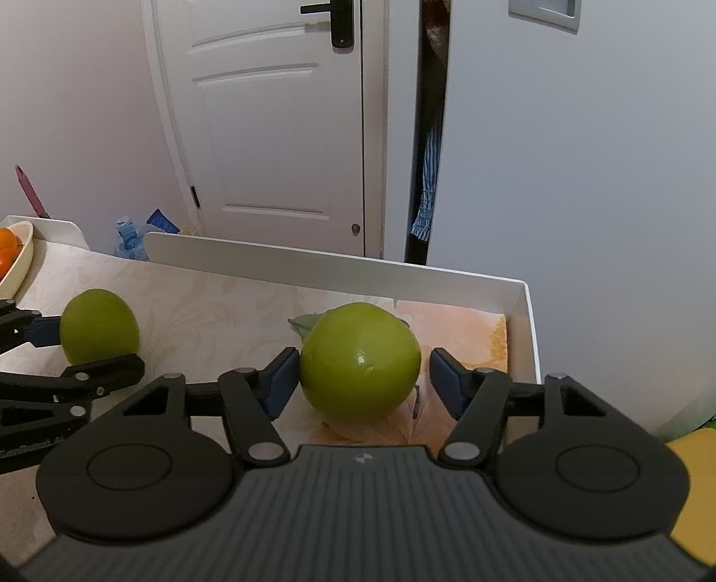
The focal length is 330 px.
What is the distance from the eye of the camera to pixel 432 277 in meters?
0.187

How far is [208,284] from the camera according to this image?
0.224 m

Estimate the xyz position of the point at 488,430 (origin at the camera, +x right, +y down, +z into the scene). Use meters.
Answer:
(0.027, 0.033, 0.063)

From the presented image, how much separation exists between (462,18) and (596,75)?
0.093 meters

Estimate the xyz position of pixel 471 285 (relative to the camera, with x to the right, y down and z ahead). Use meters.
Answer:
(0.063, 0.004, 0.184)

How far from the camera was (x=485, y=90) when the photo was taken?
17.4cm

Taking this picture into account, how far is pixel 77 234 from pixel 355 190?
0.993 metres

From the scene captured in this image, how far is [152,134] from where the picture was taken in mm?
1044

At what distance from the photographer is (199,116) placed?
1052 millimetres

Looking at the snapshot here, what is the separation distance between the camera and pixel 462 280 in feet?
0.603

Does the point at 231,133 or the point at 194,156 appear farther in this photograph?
the point at 194,156

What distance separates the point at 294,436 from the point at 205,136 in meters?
1.283

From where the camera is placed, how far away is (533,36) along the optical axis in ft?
0.460

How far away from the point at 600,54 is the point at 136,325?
330mm

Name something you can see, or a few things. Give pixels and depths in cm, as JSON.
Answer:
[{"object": "low white wall", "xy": [313, 263], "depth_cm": 20.2}]

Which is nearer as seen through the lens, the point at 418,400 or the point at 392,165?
the point at 418,400

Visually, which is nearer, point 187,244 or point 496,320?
point 496,320

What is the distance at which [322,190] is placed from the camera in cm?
118.9
